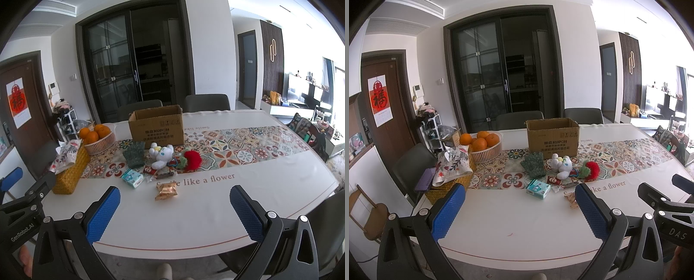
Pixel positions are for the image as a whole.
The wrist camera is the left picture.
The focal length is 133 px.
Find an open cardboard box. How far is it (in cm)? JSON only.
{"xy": [156, 127], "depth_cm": 54.9}
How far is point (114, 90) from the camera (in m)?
1.642
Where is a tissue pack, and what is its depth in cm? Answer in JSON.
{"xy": [133, 177], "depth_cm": 43.4}
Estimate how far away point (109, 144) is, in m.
0.658
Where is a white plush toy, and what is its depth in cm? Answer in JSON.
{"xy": [161, 156], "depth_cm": 48.6}
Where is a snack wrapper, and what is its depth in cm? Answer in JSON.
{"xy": [165, 192], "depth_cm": 37.2}
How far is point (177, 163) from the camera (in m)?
0.504
